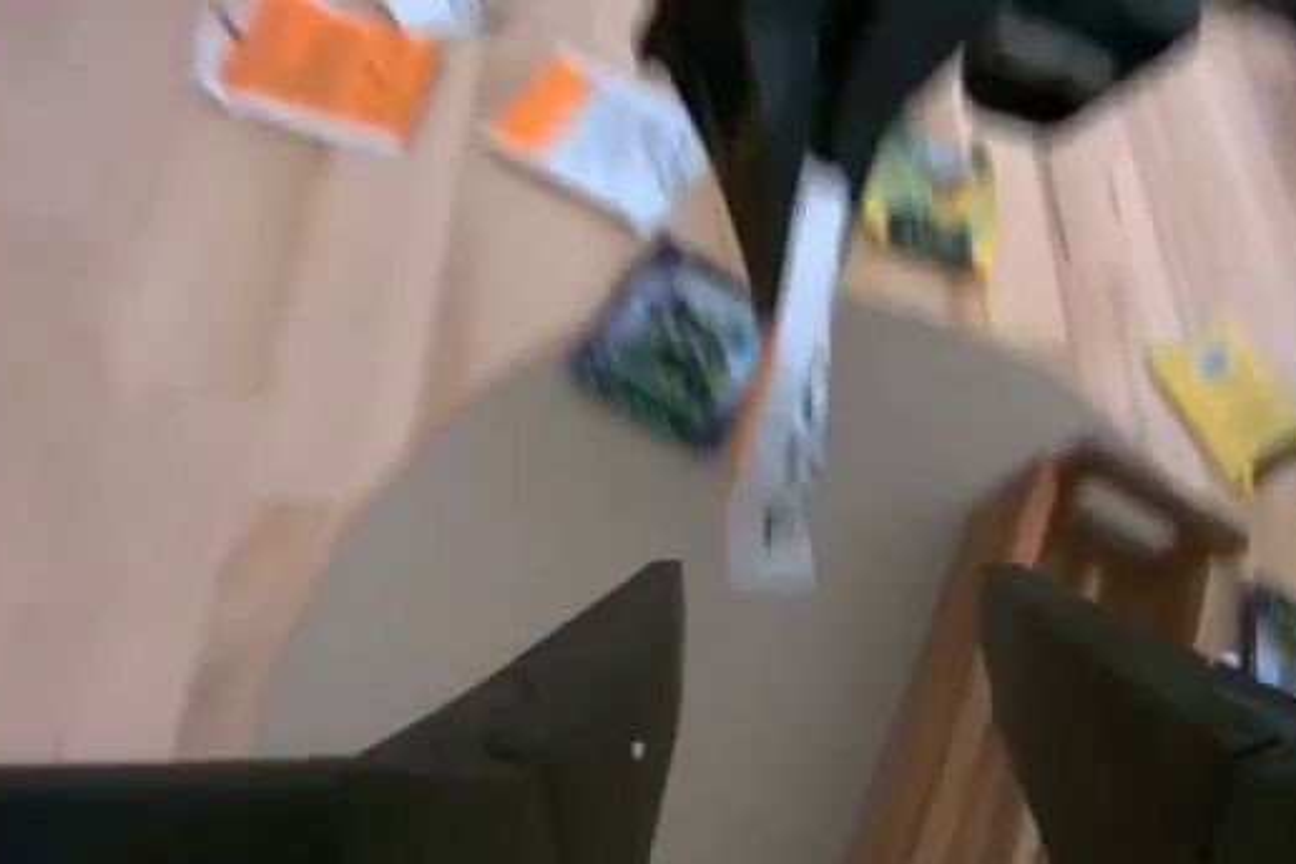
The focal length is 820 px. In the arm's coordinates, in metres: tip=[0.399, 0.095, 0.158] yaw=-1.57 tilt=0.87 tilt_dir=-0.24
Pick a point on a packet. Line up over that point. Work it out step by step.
Packet: at (784, 430)
Going straight down, the gripper lands at: (652, 755)
Gap right in the image ≈ -0.010 m, after correcting for the viewing angle (in raw pixels, the point is right of the landing spot)
Gap up in the image ≈ 0.022 m
Image right, in the arm's axes = (cos(yaw), sin(yaw)) = (cos(-1.57), sin(-1.57)) = (0.001, -1.000)
Image up, in the arm's axes = (-sin(yaw), cos(yaw)) = (1.000, 0.001)
Move = gap right · image right + gap up · image up = -0.010 · (0.001, -1.000) + 0.022 · (1.000, 0.001) = (0.022, 0.010) m
Goal = tip + move = (0.399, 0.095) + (0.022, 0.010) = (0.421, 0.105) m
Length of the move = √(0.022² + 0.010²) = 0.024 m
Already lined up (within 0.02 m)? 0.024 ≥ 0.02, so no
